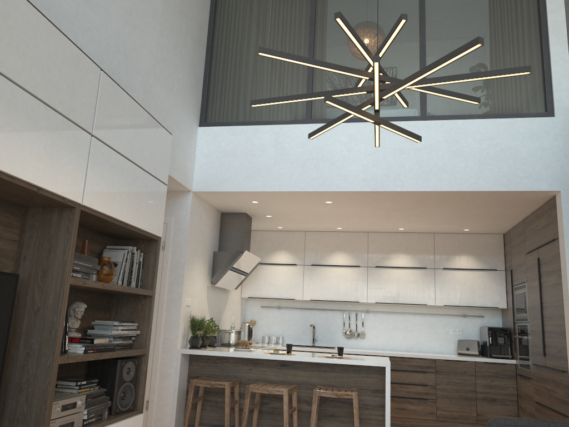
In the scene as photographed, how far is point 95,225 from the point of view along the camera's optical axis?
3.06 meters

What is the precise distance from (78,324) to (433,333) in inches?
193

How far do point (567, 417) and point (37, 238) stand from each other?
4.32 meters

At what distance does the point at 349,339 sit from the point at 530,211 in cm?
289

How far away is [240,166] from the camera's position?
4.98m

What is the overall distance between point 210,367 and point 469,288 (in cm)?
346

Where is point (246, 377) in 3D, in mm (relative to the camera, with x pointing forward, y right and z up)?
(4721, -359, -1568)

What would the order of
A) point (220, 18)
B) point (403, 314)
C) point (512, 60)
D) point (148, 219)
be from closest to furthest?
1. point (148, 219)
2. point (512, 60)
3. point (220, 18)
4. point (403, 314)

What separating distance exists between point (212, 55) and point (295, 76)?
3.20 feet

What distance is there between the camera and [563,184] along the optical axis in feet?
14.3

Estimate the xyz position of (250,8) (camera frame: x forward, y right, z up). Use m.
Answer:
(5.43, -0.37, 2.26)

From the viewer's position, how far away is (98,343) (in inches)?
112

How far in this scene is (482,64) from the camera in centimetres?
480

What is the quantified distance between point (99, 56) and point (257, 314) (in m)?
4.54

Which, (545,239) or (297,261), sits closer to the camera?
(545,239)

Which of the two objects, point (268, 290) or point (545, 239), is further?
point (268, 290)

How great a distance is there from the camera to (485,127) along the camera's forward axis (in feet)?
15.1

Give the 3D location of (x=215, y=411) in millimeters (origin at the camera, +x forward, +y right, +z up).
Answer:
(4707, -655, -1887)

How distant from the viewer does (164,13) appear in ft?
14.3

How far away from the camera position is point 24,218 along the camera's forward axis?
8.58 ft

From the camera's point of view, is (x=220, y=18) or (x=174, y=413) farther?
(x=220, y=18)

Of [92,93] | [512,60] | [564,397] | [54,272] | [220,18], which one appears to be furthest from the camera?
[220,18]

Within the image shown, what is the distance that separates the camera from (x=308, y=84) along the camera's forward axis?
5.07 metres
